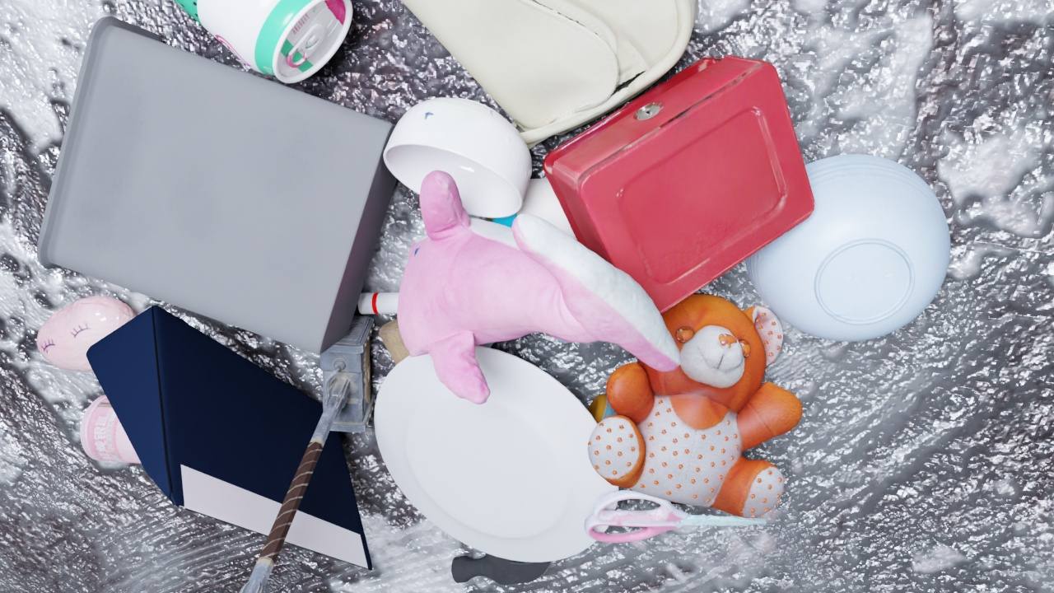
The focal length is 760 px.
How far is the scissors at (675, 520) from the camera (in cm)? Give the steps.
Edge pixels: (587, 533), (766, 520)
Real span across the line of sight ≈ 15.8 cm
Span in the image = √((766 − 587)² + (533 − 520)²) = 179 px
Depth = focal length × real span / span in the image = 760 × 15.8 / 179 = 67.1 cm
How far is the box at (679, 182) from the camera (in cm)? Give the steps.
Edge pixels: (576, 238), (788, 107)
Real span across the line of sight ≈ 17.5 cm
Span in the image = √((788 − 576)² + (238 − 107)²) = 249 px
Depth = focal length × real span / span in the image = 760 × 17.5 / 249 = 53.4 cm
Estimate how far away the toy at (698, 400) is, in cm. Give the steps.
Edge pixels: (726, 299), (675, 502)
Real span across the line of sight ≈ 16.8 cm
Span in the image = √((726 − 675)² + (502 − 299)²) = 209 px
Depth = focal length × real span / span in the image = 760 × 16.8 / 209 = 61.1 cm
